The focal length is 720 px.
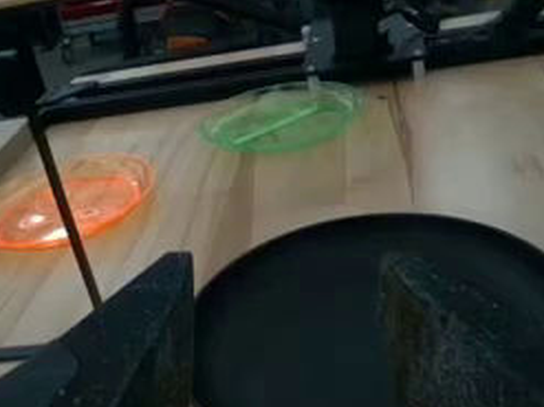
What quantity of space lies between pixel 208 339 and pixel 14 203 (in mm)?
321

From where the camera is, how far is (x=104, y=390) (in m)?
0.065

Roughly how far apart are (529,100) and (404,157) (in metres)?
0.143

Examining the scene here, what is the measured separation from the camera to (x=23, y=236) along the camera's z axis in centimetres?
56.4

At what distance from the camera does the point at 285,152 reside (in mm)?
623

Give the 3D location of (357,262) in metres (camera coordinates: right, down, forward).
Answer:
(0.050, 0.035, 0.429)

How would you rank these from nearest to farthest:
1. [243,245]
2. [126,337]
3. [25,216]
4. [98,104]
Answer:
[126,337]
[243,245]
[25,216]
[98,104]

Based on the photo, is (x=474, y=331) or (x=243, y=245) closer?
(x=474, y=331)

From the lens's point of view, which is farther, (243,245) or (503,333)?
(243,245)

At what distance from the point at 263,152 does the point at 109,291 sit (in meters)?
0.216

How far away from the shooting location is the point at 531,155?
21.21 inches

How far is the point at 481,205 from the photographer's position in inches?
19.26

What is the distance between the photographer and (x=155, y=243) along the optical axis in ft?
1.704

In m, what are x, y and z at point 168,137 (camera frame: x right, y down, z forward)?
(-0.104, -0.067, 0.710)

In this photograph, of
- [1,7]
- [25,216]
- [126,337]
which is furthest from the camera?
[1,7]

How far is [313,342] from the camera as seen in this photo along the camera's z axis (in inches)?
14.88

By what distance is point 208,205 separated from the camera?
0.560 metres

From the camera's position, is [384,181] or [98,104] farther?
[98,104]

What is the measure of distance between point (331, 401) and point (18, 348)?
20.4 centimetres

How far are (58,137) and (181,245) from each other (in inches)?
12.94

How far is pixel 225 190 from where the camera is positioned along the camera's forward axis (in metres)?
0.580

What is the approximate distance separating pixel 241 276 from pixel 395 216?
0.101 meters

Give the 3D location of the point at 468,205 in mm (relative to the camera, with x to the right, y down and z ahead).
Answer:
(132, 1, 492)
